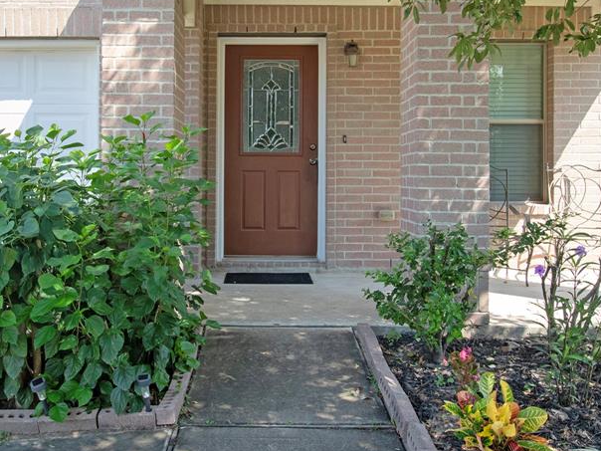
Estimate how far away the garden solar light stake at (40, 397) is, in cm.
258.0
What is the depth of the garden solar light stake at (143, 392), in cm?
266.8
